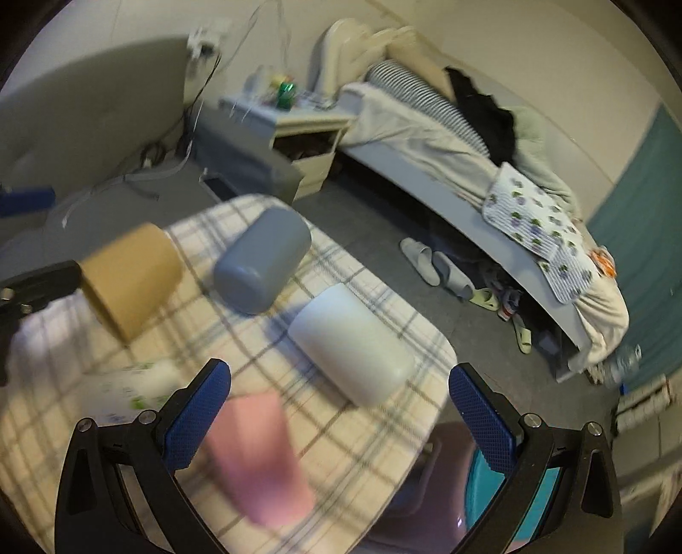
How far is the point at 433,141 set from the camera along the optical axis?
1004mm

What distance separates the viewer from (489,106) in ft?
3.210

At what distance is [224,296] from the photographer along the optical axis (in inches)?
9.68

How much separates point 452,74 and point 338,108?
0.731 metres

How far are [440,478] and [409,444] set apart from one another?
5.98 inches

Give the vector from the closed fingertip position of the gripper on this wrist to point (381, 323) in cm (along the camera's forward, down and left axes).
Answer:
(10.0, -0.4, -3.5)

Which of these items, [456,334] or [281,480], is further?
[456,334]

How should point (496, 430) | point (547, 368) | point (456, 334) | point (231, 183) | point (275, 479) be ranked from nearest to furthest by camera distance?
point (496, 430)
point (275, 479)
point (231, 183)
point (456, 334)
point (547, 368)

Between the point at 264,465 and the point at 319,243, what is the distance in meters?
0.286

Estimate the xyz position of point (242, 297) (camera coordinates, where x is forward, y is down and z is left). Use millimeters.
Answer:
(234, 10, 92)

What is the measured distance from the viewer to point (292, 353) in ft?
0.826

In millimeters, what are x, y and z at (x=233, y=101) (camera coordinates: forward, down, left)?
(793, -739, 429)

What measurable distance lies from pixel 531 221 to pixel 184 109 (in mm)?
1412

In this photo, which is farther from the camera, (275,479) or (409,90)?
(409,90)

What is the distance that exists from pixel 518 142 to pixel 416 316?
155.1cm

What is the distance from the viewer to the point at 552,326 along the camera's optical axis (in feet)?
4.182

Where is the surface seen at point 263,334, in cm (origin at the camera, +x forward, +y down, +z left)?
(25.3, 4.8, 7.8)

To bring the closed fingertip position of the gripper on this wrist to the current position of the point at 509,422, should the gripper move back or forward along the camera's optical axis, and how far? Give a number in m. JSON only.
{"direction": "back", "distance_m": 0.068}

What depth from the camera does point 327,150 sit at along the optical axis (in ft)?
3.852

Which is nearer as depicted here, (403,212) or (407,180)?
(407,180)

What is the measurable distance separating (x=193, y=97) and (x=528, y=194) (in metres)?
1.471

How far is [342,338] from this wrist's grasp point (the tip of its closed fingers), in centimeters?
8.0

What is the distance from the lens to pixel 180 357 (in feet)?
0.679

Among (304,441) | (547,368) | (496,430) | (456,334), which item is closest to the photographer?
(496,430)

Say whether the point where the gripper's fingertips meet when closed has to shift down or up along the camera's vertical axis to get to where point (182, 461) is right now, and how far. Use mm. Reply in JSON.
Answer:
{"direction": "down", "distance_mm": 19}

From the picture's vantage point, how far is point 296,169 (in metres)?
0.626

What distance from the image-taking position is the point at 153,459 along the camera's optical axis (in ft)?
0.143
